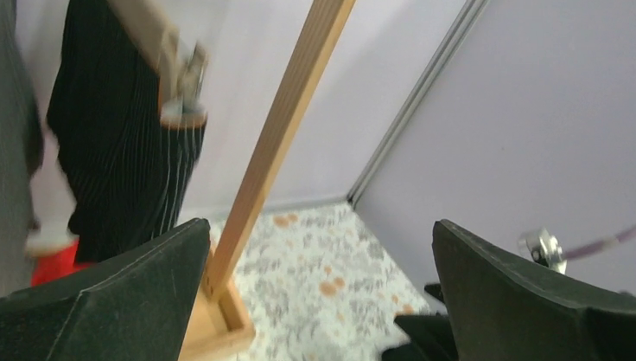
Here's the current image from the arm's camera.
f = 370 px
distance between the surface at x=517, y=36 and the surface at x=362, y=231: 23.3 in
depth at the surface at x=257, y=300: 27.9 in
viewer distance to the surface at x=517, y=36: 30.7 in
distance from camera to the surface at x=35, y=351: 2.4 in
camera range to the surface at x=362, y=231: 40.0 in
